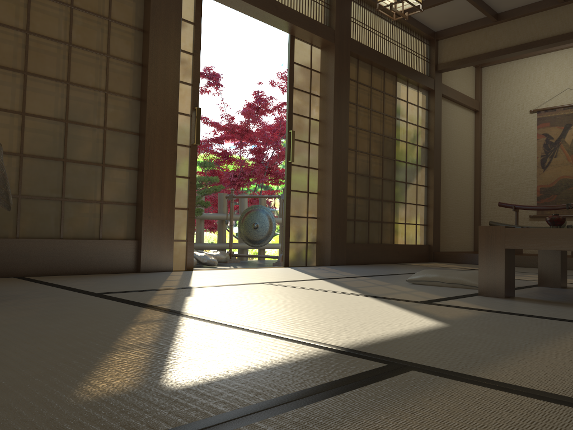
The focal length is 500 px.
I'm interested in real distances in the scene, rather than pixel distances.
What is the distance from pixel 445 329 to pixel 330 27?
4.17 m

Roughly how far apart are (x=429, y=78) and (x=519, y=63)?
1736 millimetres

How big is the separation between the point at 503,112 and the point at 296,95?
12.7 ft

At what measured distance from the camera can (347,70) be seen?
5111 mm

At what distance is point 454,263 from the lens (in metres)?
5.95

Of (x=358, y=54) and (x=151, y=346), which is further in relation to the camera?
(x=358, y=54)

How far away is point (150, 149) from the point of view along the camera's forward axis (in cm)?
349

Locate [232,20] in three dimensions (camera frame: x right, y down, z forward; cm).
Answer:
(-125, -450, 1153)

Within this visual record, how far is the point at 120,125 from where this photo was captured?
3431mm

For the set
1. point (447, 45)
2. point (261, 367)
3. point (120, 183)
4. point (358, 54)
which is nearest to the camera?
point (261, 367)

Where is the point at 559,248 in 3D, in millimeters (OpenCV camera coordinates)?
(1230, 152, 2232)

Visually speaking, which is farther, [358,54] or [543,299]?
[358,54]

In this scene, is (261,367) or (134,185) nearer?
(261,367)

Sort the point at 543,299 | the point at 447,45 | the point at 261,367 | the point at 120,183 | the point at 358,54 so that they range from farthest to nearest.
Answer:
the point at 447,45, the point at 358,54, the point at 120,183, the point at 543,299, the point at 261,367

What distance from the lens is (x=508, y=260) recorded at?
2.43 meters

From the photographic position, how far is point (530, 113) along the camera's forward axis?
695cm

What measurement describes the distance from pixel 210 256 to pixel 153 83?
2777 mm

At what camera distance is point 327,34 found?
193 inches

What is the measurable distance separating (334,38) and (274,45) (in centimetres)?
733

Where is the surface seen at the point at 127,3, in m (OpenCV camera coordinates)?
(-1.11, -1.49, 3.48)

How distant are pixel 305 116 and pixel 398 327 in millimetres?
3675

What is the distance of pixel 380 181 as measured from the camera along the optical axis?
567cm

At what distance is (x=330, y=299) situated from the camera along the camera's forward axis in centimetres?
217
